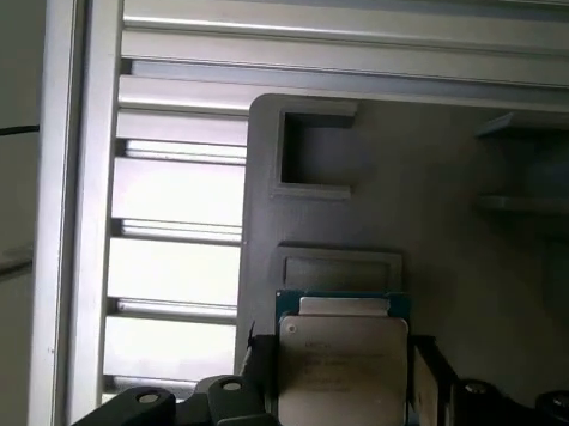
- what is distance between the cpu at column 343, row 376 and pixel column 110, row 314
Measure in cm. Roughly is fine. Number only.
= 14
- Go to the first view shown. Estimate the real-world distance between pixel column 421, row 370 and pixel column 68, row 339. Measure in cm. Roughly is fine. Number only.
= 18
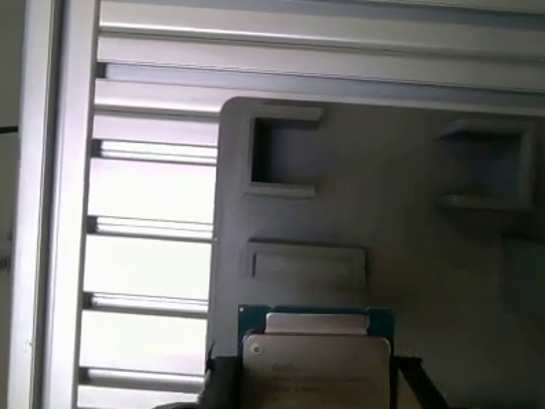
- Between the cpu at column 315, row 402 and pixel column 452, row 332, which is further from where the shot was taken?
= pixel column 452, row 332
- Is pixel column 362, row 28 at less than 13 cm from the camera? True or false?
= False
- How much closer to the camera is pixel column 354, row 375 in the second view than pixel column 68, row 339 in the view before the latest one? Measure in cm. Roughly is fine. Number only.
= 9
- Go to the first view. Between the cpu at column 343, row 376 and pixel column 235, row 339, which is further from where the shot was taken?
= pixel column 235, row 339
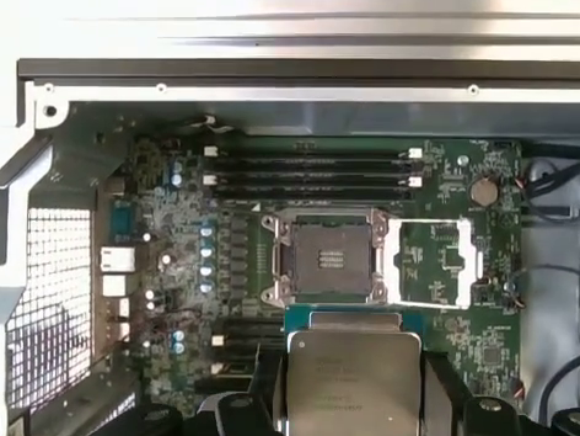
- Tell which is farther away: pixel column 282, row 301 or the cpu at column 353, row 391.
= pixel column 282, row 301
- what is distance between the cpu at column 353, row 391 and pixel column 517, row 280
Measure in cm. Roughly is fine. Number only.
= 25
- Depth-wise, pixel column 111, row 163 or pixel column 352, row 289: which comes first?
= pixel column 111, row 163
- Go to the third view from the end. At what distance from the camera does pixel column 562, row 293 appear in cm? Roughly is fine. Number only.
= 20
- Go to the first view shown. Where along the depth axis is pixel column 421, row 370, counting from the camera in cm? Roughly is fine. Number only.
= 14
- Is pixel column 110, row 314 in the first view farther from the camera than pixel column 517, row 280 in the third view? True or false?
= False
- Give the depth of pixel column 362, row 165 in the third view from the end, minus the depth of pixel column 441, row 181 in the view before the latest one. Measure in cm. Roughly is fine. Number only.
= -5
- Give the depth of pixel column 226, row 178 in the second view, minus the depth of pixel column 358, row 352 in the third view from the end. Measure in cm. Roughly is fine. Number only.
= 12
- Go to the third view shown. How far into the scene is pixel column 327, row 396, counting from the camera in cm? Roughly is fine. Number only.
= 16
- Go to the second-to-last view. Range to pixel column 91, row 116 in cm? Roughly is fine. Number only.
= 28
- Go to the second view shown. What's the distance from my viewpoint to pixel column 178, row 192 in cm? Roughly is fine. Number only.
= 28
